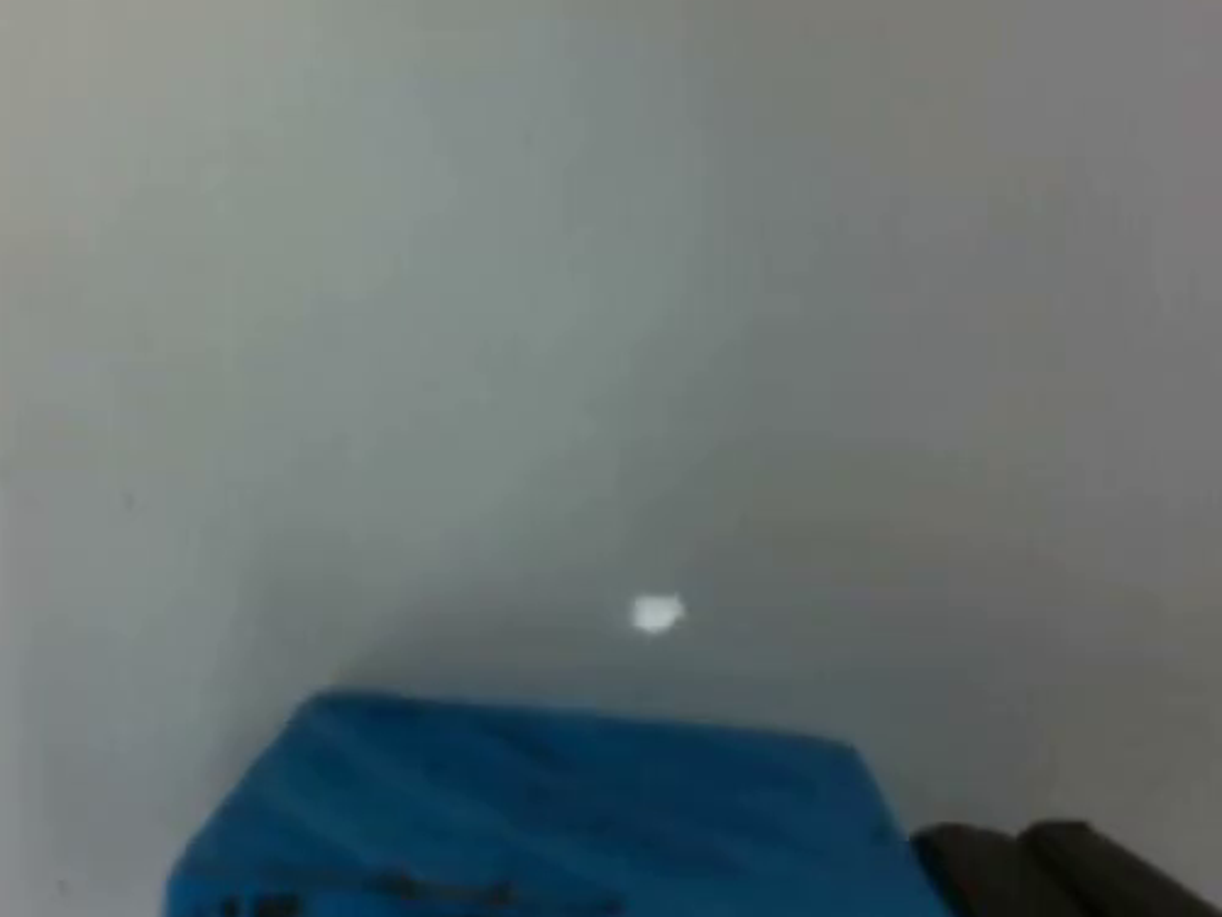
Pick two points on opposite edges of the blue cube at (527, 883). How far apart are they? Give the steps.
True size ~ 5.3 cm
Opposite edges: (169, 883), (929, 883)
Apparent size = 929 - 169 = 760 px
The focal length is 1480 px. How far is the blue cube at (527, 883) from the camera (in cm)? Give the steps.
Distance = focal length * true size / apparent size = 1480 * 5.3 / 760 = 10.3 cm
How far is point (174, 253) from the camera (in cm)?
13.9
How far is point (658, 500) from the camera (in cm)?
13.6
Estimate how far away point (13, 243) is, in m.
0.141
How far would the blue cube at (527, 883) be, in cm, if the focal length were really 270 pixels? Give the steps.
Distance = focal length * true size / apparent size = 270 * 5.3 / 760 = 1.9 cm
